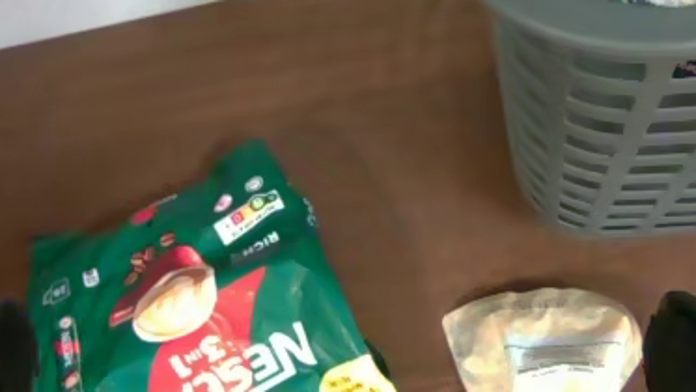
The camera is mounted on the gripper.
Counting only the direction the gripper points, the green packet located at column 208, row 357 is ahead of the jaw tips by 19 cm.
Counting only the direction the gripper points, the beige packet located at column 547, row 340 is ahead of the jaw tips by 19 cm.
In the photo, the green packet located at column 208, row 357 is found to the left of the gripper.
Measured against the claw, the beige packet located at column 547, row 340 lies right.
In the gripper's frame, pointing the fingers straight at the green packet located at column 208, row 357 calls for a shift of 9 cm to the left and 22 cm down.
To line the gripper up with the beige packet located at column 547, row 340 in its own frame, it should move 11 cm to the right and 20 cm down.
